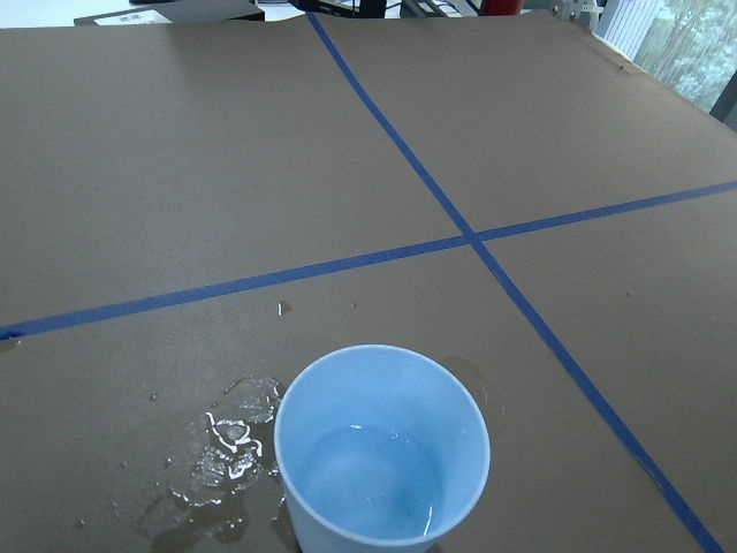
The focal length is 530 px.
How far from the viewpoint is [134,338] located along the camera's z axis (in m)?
0.303

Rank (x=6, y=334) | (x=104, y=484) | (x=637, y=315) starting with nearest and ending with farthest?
(x=104, y=484)
(x=6, y=334)
(x=637, y=315)

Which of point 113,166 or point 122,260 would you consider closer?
point 122,260

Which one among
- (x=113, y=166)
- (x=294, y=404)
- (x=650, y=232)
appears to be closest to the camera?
(x=294, y=404)

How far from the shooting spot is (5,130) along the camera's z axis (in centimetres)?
42.0

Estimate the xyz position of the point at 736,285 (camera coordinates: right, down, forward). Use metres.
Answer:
(0.285, 0.008, 0.410)

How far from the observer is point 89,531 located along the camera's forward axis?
0.759 feet

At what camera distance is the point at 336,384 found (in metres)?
0.221

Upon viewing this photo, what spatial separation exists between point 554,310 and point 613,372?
5.5 centimetres

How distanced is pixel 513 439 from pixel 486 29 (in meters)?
0.594

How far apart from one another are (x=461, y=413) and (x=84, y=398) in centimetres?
19.5

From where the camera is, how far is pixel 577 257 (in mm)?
407

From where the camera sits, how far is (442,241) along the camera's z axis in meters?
0.399

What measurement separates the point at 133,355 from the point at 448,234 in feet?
0.767

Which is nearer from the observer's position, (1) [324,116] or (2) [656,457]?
(2) [656,457]

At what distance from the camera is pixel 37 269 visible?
32.9 centimetres

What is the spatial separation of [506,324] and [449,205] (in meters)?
0.123

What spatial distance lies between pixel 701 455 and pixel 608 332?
0.295 ft

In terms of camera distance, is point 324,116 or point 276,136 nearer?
point 276,136

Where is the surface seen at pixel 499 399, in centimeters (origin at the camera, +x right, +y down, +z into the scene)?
(7.6, 7.2, 30.8)

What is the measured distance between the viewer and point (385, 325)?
0.335 metres

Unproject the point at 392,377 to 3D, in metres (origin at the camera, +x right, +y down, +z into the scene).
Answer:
(0.010, 0.043, 0.224)

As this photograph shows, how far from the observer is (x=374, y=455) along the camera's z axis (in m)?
0.252
